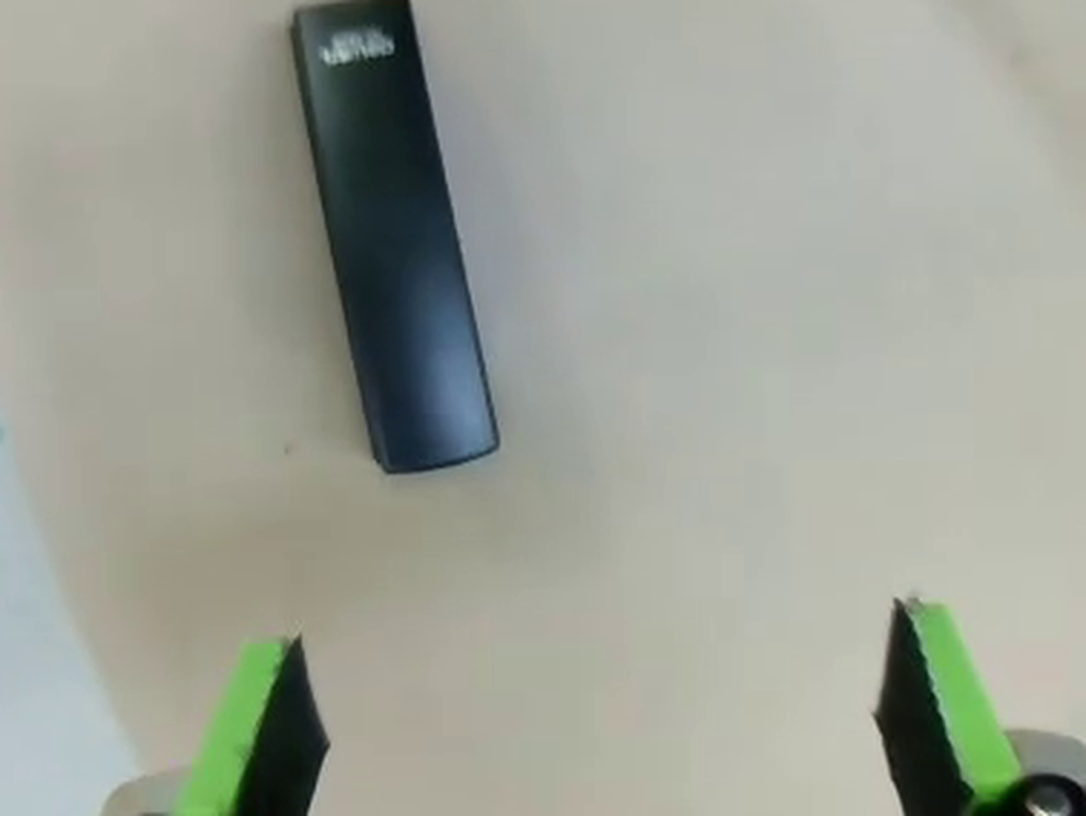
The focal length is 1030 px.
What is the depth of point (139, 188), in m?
0.261
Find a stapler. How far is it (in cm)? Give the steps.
Location: (395, 231)
Edges: (343, 1), (440, 465)
Size in pixels = √((440 - 343)² + (465 - 1)²) = 474 px
True size ≈ 11.0 cm
Depth = focal length × true size / size in pixels = 1030 × 11.0 / 474 = 23.9 cm
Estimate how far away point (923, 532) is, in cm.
31.6
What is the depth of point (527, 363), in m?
0.287
